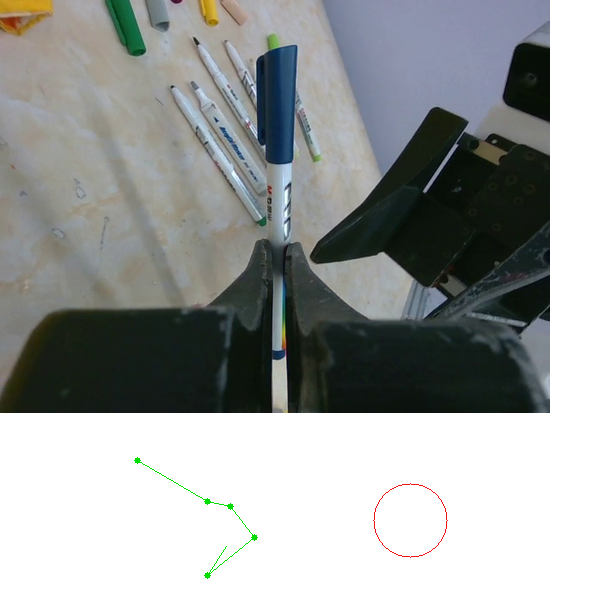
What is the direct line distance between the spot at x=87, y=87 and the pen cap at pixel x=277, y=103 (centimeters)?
13.2 cm
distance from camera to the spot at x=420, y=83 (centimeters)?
66.2 cm
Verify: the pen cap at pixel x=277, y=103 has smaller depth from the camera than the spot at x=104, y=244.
yes
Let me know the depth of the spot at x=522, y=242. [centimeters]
17.6 cm
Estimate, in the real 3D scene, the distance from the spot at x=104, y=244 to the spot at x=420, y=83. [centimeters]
66.9 cm
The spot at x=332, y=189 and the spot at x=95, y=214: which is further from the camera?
the spot at x=332, y=189
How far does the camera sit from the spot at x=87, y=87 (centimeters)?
18.9 cm
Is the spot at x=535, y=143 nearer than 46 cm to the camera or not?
yes
